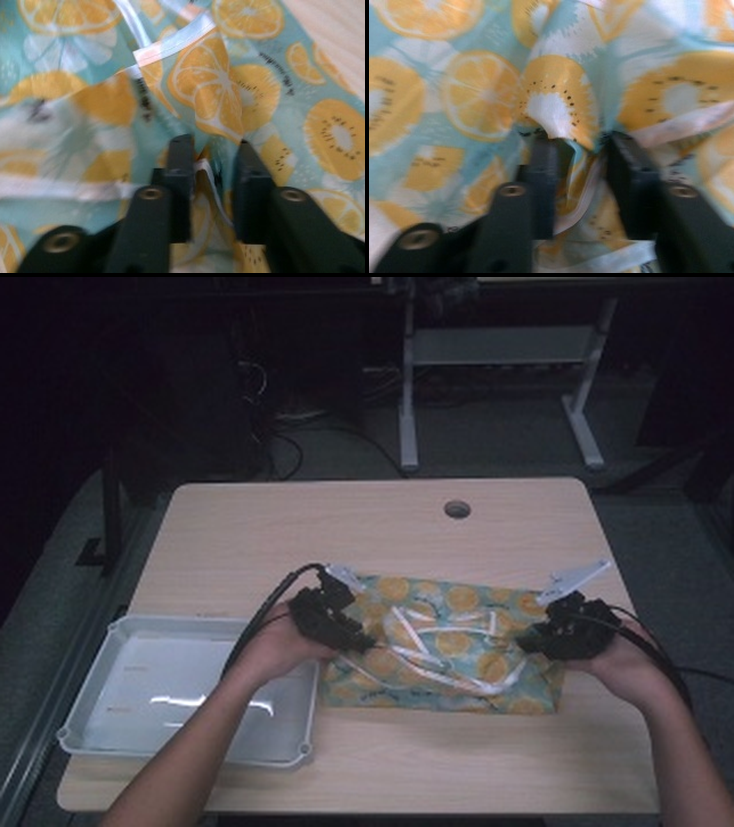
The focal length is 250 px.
**I need the actual distance from the fruit-print cloth located at x=473, y=97 to the point at x=678, y=50, not the on-screen one. Use centimeters.**
Around 9.9 centimeters, point to point.

**Is the camera more than 30 centimeters away from the fruit-print cloth located at x=473, y=97? Return a boolean.**
False

**depth check: the point at x=384, y=219 beyond the point at x=484, y=12? Return a boolean.**
False

**What depth would a depth sensor at the camera report for the point at x=542, y=139 (centimeters)?**
Around 9.9 centimeters.

**The point at x=464, y=32 — depth (centimeters)?**
It's 14.0 centimeters away.

